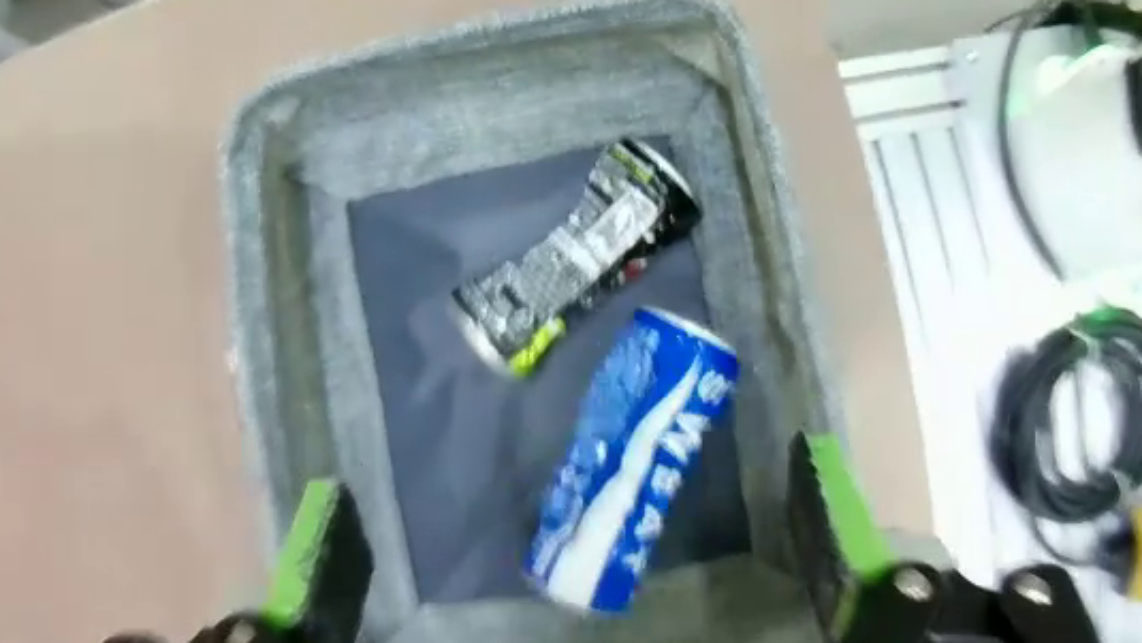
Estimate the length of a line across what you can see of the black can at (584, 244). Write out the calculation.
Physical size ≈ 11.2 cm
Opposite edges: (469, 347), (673, 165)
Apparent size = √((673 − 469)² + (347 − 165)²) = 273 px
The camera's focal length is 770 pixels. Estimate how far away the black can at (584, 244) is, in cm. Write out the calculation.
Depth = focal length × physical size ÷ apparent size = 770 × 11.2 ÷ 273 = 31.6 cm
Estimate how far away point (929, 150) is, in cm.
48.4
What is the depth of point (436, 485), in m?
0.354
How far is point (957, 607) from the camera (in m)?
0.089
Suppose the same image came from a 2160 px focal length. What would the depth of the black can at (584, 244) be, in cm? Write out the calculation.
Depth = focal length × physical size ÷ apparent size = 2160 × 11.2 ÷ 273 = 88.6 cm
